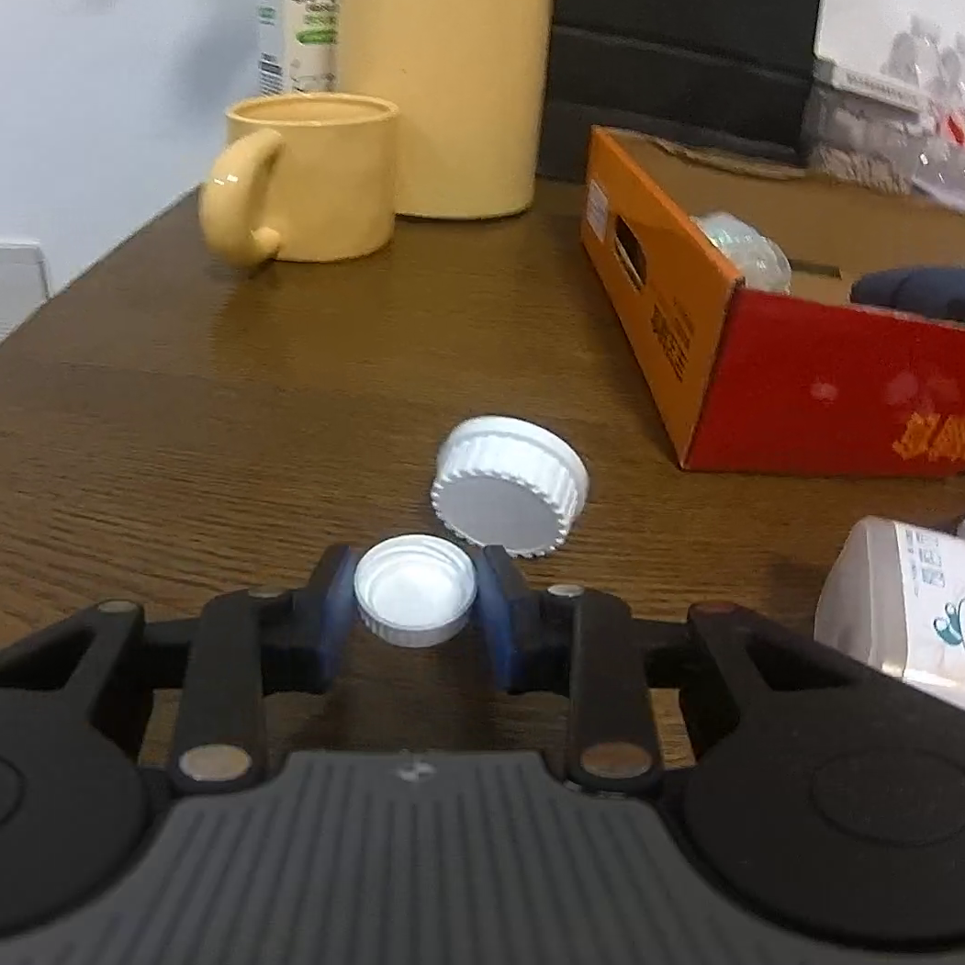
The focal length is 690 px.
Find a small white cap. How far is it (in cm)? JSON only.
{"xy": [415, 589], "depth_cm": 13.4}
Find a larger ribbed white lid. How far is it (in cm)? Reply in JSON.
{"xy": [507, 487], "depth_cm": 16.8}
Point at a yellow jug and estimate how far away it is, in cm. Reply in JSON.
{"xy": [450, 19], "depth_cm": 35.5}
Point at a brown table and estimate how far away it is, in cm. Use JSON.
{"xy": [146, 423], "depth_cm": 23.3}
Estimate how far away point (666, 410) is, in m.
0.242
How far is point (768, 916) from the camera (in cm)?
3.7
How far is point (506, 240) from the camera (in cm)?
39.8
